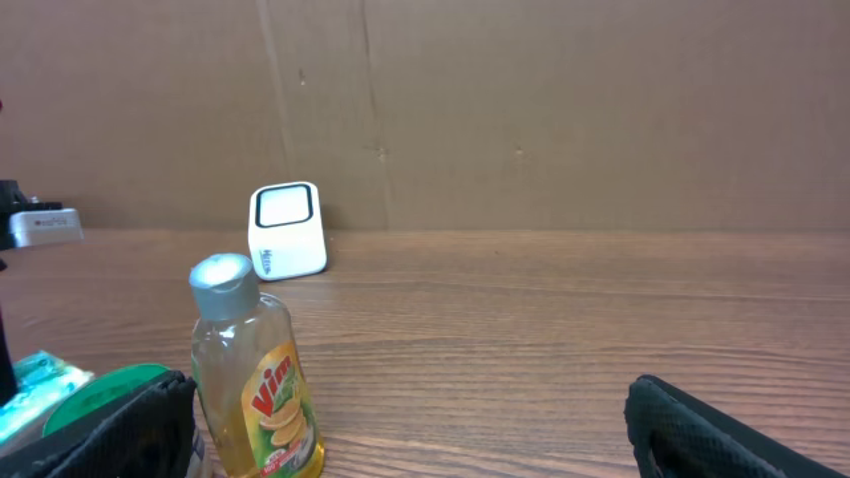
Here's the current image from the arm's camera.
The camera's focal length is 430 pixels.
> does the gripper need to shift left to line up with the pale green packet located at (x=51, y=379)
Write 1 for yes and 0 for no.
1
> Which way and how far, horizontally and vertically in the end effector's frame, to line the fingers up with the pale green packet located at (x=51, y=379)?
left by 0.246 m, then down by 0.132 m
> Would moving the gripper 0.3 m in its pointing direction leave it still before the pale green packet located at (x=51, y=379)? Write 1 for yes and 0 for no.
0
